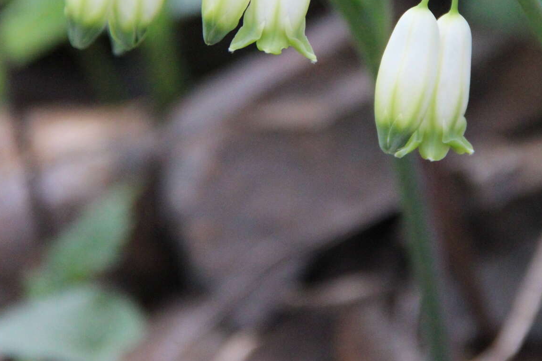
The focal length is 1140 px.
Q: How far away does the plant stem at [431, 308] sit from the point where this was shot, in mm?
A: 209 millimeters from the camera.
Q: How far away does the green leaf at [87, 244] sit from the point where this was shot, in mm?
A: 280 millimeters from the camera.
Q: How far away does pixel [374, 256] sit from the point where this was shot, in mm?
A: 313 millimeters from the camera.
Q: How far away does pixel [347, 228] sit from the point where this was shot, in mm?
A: 306 millimeters from the camera.
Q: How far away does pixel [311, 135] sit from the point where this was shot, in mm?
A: 312 millimeters from the camera.
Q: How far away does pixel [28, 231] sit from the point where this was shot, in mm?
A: 326 millimeters from the camera.
